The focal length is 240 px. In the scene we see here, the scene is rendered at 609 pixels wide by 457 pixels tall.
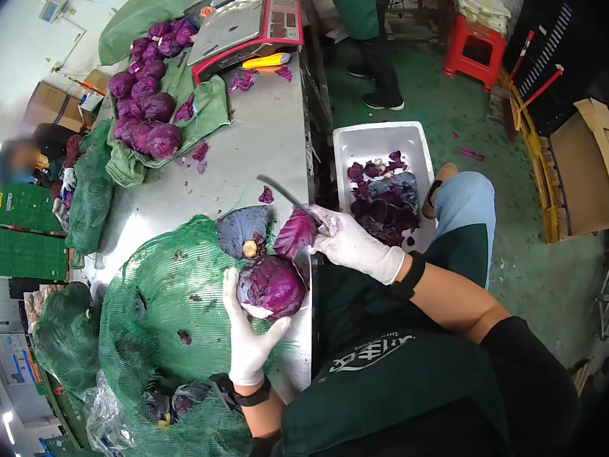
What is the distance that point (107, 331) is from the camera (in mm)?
432

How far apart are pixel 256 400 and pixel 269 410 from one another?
0.130 feet

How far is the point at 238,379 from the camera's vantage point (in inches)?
11.45

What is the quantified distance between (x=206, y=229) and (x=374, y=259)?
33.2cm

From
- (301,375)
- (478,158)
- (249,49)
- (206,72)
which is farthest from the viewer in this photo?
(478,158)

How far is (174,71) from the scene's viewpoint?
0.61 meters

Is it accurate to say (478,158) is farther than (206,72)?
Yes

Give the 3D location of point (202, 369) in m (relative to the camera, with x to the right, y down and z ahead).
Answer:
(-0.220, 0.317, 0.417)

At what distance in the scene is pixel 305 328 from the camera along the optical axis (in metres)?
0.40

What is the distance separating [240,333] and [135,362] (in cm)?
41.8

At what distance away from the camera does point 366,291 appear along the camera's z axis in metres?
0.48

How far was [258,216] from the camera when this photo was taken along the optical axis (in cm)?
43.2

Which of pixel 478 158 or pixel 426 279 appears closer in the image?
pixel 426 279

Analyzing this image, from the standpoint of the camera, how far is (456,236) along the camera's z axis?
1.300 ft

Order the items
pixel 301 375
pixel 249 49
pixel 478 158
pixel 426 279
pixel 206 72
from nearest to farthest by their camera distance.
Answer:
pixel 426 279 < pixel 301 375 < pixel 249 49 < pixel 206 72 < pixel 478 158

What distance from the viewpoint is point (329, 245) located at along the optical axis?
314 mm

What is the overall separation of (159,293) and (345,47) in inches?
71.25

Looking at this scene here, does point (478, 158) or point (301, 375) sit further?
point (478, 158)

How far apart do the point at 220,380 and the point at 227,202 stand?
0.35m

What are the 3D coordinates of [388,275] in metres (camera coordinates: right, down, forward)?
(0.112, 0.062, 0.292)

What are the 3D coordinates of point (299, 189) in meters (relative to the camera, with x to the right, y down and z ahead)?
(-0.010, -0.071, 0.430)

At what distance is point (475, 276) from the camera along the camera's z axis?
0.38 metres

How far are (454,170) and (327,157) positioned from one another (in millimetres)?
576
